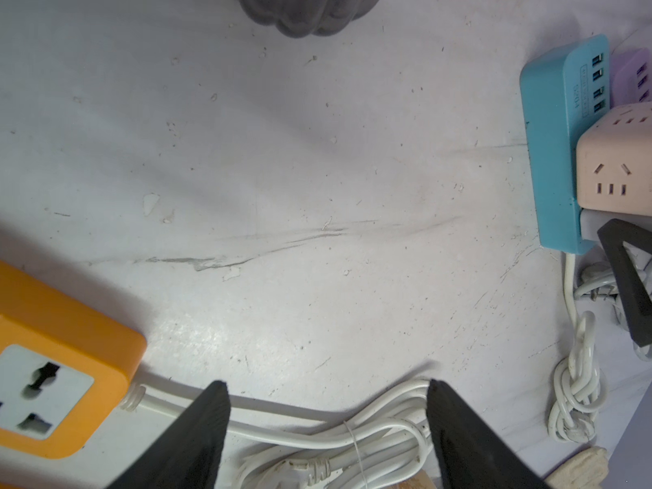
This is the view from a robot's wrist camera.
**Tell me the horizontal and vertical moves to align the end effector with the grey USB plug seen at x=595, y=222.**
right 21.1 centimeters and up 0.1 centimeters

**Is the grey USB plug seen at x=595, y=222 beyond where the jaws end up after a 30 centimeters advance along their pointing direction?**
no

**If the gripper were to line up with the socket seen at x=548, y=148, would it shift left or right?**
right

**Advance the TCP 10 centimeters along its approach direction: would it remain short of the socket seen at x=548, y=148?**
yes

